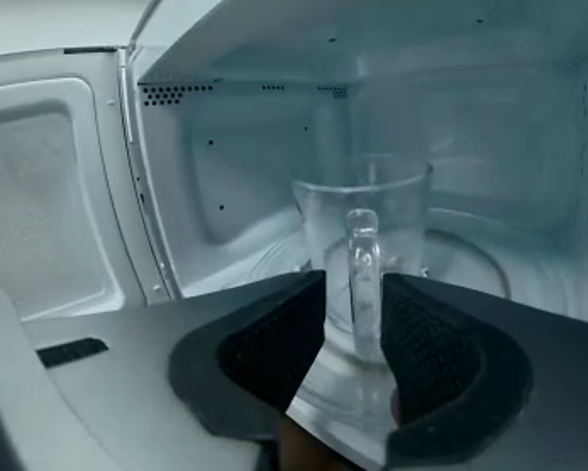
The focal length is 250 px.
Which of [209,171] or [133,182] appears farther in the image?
[209,171]

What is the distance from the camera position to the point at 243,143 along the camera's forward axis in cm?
25.6

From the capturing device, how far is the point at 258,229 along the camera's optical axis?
0.984 feet

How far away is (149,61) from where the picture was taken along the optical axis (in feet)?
0.488

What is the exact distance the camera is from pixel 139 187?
20.5cm

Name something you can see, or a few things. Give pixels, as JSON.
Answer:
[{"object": "glass cup", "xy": [363, 209]}]

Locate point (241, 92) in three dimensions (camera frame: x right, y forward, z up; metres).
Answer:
(-0.058, 0.229, 0.136)

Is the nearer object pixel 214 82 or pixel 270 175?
pixel 214 82

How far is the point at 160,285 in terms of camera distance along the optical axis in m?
0.241

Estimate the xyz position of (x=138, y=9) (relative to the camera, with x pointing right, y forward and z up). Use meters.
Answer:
(-2.319, 2.437, 2.719)

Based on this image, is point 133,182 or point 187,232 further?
point 187,232

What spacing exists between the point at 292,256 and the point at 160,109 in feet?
0.590

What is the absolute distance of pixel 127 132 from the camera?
0.605 ft

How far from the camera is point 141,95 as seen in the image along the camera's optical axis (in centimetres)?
17.4

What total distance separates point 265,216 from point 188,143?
0.400 ft

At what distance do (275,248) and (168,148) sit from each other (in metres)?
0.144

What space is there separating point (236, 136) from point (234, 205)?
2.81 inches

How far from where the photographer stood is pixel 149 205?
8.43 inches
